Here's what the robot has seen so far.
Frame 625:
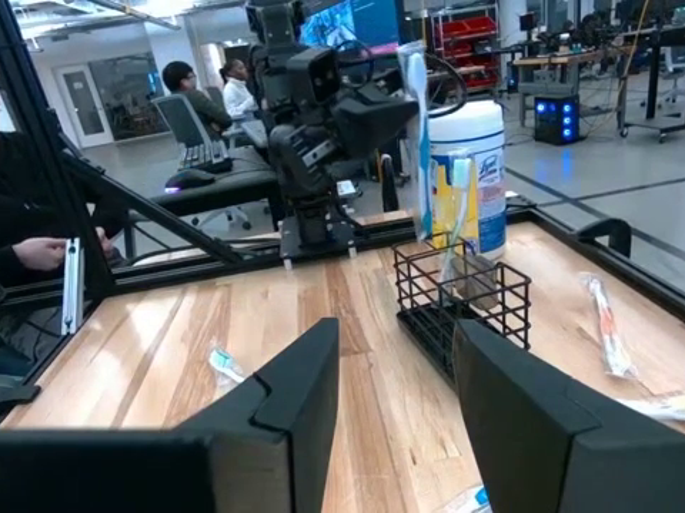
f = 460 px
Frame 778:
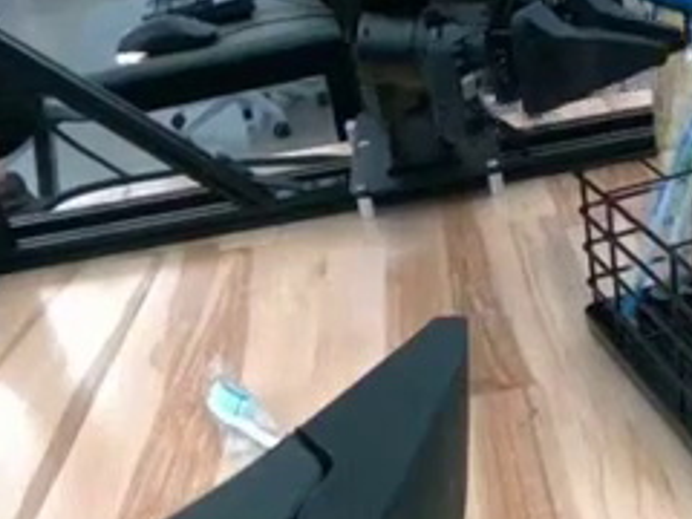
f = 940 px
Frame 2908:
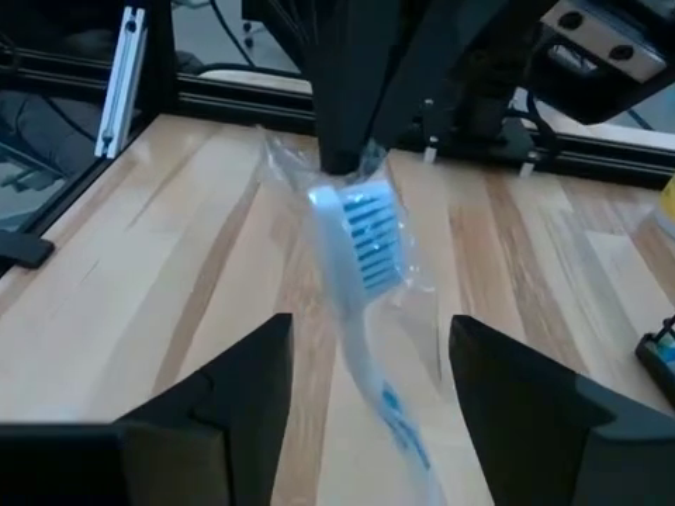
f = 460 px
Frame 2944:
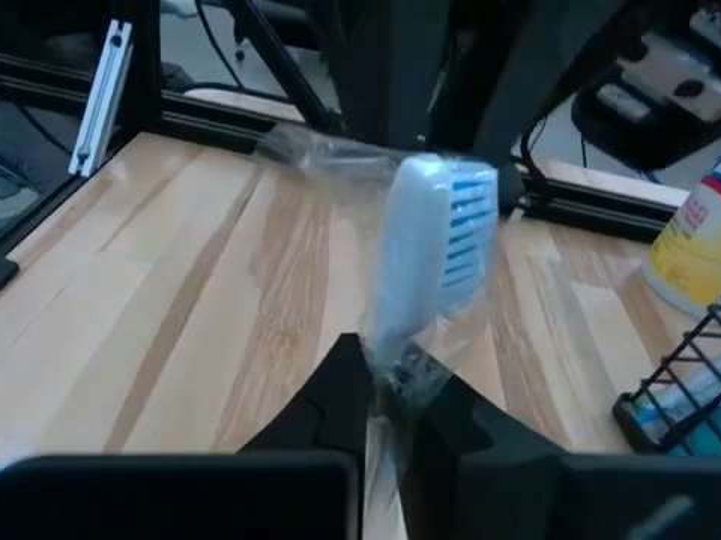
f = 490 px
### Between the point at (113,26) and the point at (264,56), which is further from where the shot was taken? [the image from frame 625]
the point at (113,26)

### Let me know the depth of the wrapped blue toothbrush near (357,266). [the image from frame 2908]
9 cm

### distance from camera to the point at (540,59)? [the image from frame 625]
430 cm

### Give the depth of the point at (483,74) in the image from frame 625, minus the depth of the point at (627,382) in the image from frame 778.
434 cm

